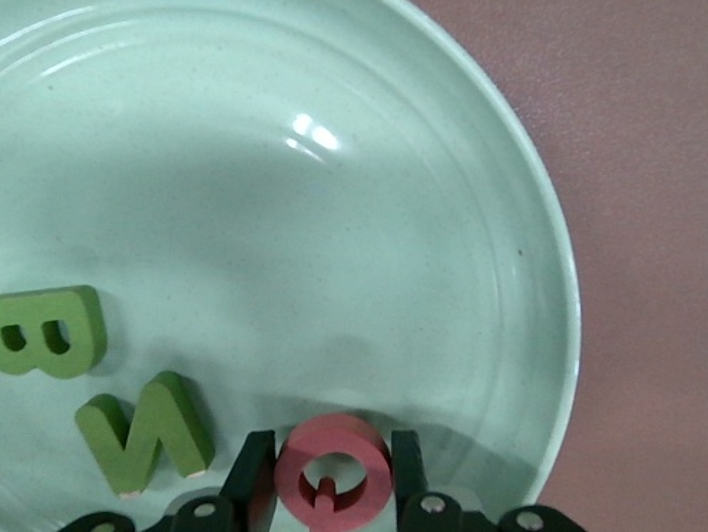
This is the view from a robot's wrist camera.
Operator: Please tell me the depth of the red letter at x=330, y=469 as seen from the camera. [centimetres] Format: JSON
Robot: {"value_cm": 16.0}
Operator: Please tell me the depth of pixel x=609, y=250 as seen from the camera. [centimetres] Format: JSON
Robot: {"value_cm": 15.3}
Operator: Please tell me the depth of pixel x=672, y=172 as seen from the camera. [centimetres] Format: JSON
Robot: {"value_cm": 14.9}
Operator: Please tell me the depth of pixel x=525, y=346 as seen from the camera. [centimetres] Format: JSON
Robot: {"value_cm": 14.5}
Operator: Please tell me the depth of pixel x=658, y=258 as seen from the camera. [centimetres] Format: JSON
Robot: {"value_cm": 15.3}
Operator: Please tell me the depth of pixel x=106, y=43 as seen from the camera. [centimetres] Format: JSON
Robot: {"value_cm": 13.9}
